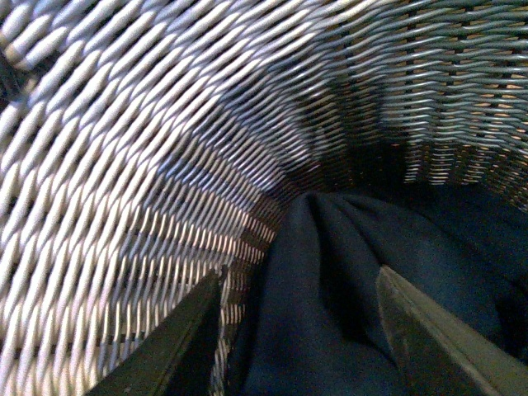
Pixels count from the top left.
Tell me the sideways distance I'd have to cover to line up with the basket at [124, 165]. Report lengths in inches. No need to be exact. Left 4 in
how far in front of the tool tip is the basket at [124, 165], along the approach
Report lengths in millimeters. 106 mm
